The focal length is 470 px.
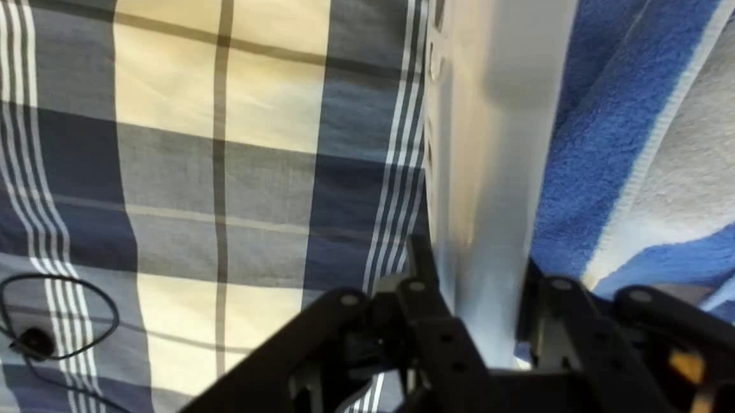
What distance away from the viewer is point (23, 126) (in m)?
0.387

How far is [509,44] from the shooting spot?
0.116 metres

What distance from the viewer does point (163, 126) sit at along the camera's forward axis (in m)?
0.391

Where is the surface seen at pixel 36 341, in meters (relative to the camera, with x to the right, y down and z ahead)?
(-0.351, 0.143, 0.507)

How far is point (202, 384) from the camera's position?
0.542 metres

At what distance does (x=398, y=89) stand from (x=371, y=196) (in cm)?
10.0

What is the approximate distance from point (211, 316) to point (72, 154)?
0.201 meters

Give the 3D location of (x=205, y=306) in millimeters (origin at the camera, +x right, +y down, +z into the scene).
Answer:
(-165, 103, 485)

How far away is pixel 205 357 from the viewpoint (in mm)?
521

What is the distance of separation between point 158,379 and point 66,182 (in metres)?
0.252

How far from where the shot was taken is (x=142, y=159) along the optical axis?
40.2cm

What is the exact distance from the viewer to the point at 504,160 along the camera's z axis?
124 millimetres

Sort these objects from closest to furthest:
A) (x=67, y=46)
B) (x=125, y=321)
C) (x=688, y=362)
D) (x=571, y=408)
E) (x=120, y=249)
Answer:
(x=571, y=408)
(x=688, y=362)
(x=67, y=46)
(x=120, y=249)
(x=125, y=321)

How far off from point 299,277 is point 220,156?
5.64 inches

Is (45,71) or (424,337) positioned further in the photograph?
(45,71)

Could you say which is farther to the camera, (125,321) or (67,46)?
(125,321)

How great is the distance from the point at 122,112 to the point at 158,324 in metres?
0.229

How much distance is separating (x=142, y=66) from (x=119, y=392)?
383 mm

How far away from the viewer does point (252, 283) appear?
1.542 ft

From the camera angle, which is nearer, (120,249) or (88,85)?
(88,85)

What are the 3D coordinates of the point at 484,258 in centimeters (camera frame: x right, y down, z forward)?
(3.4, 1.5, 13.3)

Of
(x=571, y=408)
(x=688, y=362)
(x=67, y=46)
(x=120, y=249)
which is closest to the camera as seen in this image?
(x=571, y=408)

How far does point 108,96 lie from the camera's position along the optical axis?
38.1cm
